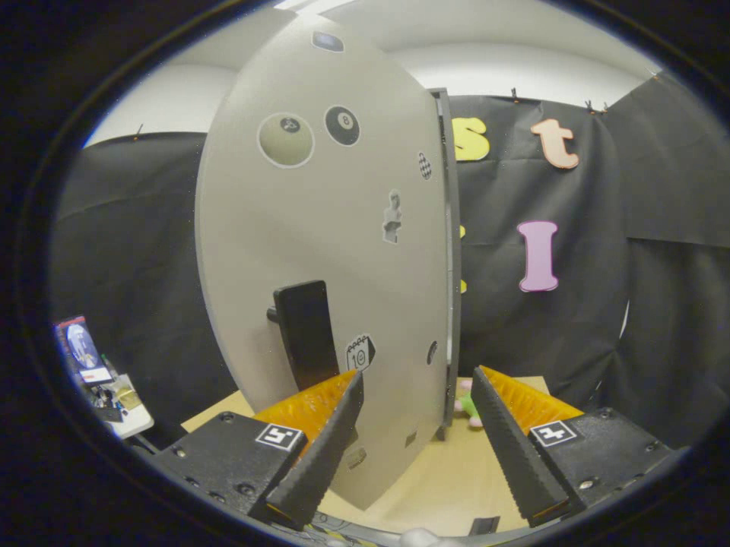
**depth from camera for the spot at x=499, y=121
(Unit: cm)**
75.2 centimetres

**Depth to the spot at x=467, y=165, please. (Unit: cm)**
87.3 centimetres

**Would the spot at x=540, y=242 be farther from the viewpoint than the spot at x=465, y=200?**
no

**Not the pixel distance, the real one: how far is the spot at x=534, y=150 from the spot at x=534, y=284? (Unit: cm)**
66.8 centimetres

